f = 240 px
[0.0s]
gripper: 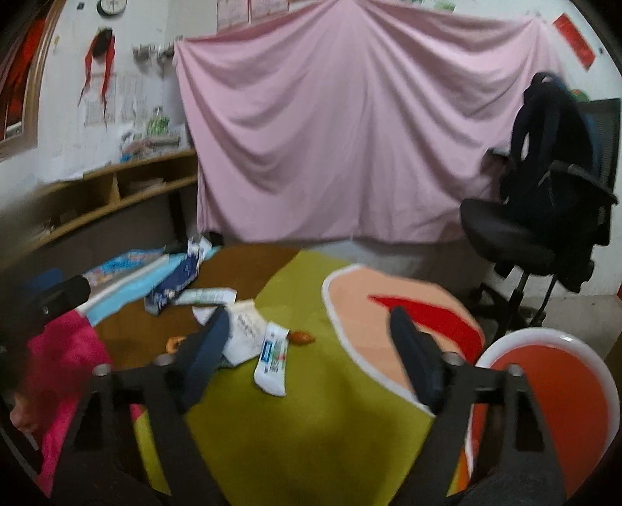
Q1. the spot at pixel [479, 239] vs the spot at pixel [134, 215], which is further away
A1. That would be the spot at pixel [134, 215].

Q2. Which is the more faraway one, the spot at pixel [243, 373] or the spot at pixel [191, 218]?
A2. The spot at pixel [191, 218] lies farther out.

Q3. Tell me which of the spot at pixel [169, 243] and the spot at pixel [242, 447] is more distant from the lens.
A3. My answer is the spot at pixel [169, 243].

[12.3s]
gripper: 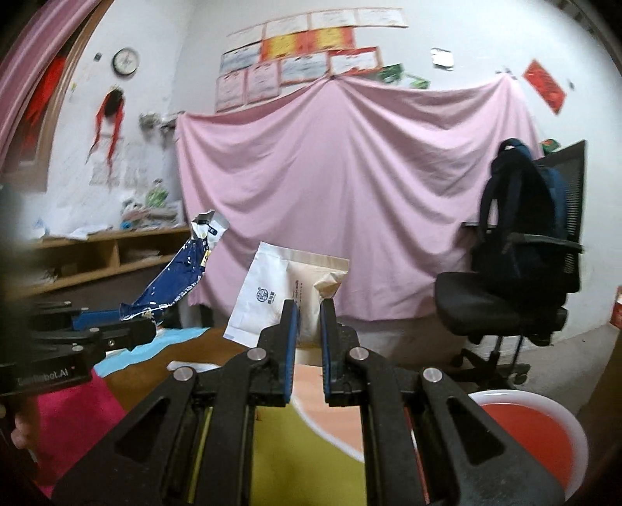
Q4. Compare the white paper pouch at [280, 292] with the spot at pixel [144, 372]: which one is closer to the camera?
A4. The white paper pouch at [280, 292] is closer.

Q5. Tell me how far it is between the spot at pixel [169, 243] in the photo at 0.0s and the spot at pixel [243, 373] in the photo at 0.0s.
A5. ~137.3 centimetres

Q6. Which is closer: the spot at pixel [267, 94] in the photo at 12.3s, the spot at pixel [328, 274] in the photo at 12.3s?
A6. The spot at pixel [328, 274] in the photo at 12.3s is the nearer one.

